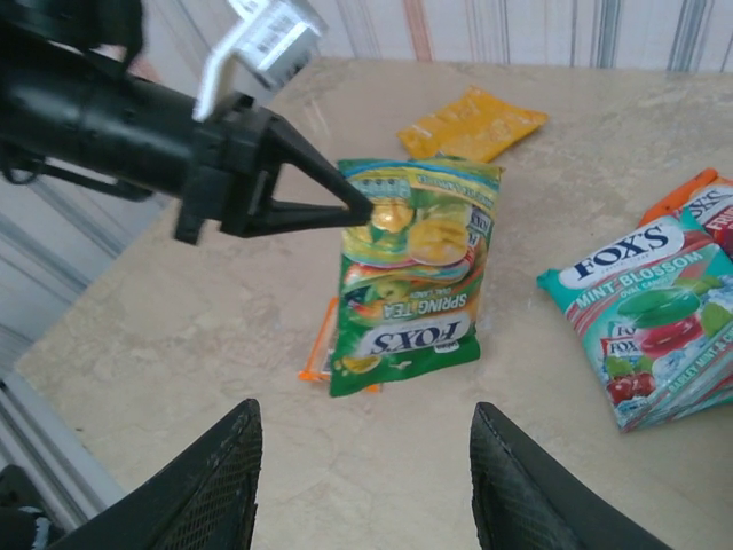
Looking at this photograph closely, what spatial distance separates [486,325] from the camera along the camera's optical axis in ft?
1.359

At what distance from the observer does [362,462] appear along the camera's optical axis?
0.377 metres

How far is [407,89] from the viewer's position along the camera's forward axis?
0.687 m

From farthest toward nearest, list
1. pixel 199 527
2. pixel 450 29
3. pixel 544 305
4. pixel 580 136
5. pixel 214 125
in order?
pixel 450 29
pixel 580 136
pixel 544 305
pixel 214 125
pixel 199 527

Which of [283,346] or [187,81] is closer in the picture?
[283,346]

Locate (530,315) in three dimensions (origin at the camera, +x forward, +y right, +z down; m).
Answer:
(0.406, 0.151, 0.039)

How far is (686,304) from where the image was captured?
0.324 meters

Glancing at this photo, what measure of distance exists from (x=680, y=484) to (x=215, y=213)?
0.342 m

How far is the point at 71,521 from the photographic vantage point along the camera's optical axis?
1.421 feet

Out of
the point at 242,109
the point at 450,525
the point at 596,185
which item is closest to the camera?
the point at 242,109

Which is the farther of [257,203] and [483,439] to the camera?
[257,203]

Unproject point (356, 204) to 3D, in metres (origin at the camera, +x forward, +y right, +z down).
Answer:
(0.266, -0.004, -0.040)

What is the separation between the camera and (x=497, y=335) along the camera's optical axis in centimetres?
40.5

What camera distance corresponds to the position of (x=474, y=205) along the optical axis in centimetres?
30.3

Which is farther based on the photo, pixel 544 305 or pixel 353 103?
pixel 353 103

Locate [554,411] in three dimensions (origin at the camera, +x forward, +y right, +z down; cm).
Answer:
(35.2, 15.0, 11.0)

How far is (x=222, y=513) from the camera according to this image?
0.252 feet

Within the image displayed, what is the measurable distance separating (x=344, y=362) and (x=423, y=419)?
0.107m

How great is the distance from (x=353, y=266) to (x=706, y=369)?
0.819ft

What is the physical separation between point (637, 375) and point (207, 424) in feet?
1.251

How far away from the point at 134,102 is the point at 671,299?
374mm

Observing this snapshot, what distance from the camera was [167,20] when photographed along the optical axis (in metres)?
0.693

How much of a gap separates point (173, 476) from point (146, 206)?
77.4 cm
